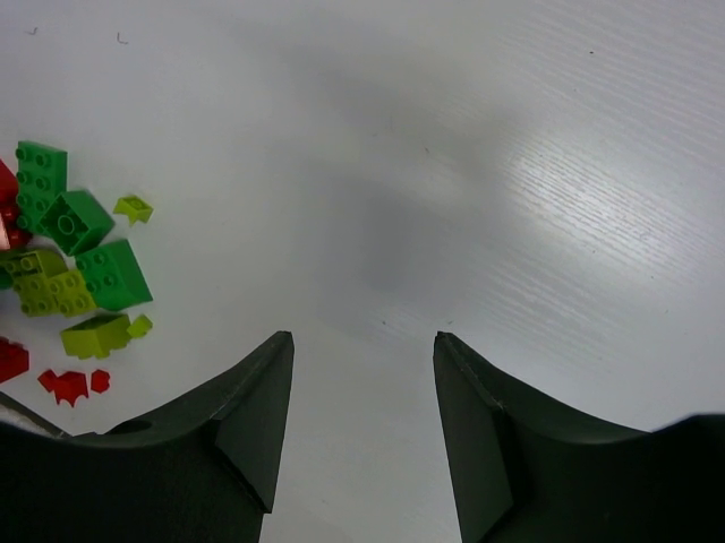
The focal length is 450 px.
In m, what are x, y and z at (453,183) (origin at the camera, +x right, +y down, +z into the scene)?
(0.047, -0.053, 0.252)

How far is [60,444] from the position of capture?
0.04 metres

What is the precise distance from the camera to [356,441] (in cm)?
31.2

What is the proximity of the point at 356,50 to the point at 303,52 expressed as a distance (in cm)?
3.1

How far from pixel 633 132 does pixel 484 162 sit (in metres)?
0.07

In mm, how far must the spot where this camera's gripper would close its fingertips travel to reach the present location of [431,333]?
136

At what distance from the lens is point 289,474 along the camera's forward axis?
33.4 centimetres

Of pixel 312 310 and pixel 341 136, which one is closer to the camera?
pixel 341 136

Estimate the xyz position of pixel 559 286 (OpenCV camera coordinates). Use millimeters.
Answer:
(107, 6, 253)

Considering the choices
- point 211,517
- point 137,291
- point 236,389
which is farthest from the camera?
point 137,291

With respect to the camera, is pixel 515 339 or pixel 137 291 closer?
pixel 515 339

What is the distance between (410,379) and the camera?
0.29 m

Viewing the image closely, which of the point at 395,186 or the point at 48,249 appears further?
the point at 48,249

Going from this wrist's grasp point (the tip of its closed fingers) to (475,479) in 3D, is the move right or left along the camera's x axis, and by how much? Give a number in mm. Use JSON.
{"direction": "right", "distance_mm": 25}

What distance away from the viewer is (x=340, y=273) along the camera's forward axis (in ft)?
0.93

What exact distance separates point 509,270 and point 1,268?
356 mm

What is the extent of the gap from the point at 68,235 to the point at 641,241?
359 mm

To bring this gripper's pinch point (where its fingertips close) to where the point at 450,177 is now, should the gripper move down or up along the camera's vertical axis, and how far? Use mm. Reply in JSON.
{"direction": "up", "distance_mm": 78}

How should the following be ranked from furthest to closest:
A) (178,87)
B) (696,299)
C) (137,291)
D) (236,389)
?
(137,291) > (178,87) > (696,299) > (236,389)

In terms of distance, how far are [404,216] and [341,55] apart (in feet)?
0.32

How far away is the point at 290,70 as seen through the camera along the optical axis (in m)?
0.26

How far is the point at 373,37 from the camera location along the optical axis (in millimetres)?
242

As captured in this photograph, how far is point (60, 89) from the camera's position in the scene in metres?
0.29

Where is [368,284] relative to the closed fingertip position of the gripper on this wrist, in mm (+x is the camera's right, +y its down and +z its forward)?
(2, -17, 131)

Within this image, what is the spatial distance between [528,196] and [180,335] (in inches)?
10.02

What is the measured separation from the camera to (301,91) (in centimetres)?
25.9

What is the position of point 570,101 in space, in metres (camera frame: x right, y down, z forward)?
(0.103, -0.091, 0.228)
